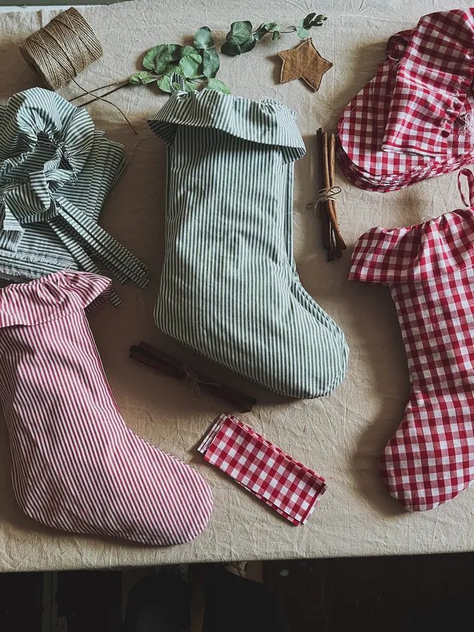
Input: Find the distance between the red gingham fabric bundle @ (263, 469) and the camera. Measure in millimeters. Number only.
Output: 919
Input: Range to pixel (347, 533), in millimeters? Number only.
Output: 912
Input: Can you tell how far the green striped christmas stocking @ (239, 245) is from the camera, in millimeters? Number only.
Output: 893
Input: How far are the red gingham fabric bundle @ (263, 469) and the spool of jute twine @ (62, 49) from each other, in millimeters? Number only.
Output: 593
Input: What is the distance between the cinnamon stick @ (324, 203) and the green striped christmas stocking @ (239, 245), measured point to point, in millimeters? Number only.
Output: 151
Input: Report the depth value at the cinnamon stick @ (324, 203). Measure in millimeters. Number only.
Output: 973
